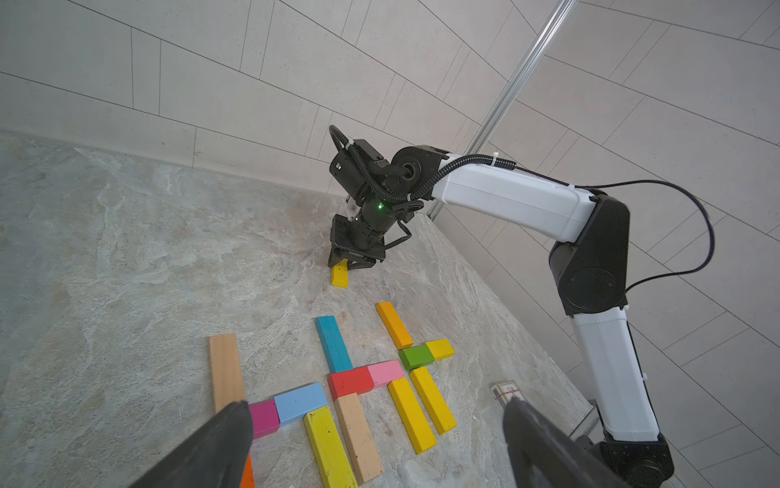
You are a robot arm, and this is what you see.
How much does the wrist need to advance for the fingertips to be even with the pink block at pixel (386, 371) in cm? Along where the gripper points, the separation between its tips and the pink block at pixel (386, 371) is 23.2 centimetres.
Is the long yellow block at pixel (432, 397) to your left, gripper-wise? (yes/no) no
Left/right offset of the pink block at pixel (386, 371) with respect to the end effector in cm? Compared with the fingertips, the pink block at pixel (386, 371) sits off to the side by 1.1 centimetres to the right.
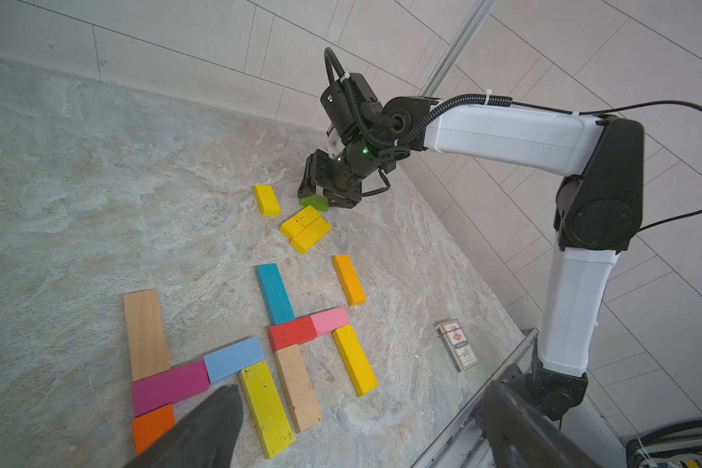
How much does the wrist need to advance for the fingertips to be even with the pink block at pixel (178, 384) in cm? Along where the gripper points, the separation between its tips and the pink block at pixel (178, 384) is 10.9 centimetres.
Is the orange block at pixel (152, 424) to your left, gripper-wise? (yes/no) yes
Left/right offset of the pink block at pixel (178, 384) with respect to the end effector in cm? Compared with the fingertips, the pink block at pixel (178, 384) sits off to the side by 18.2 centimetres to the left.
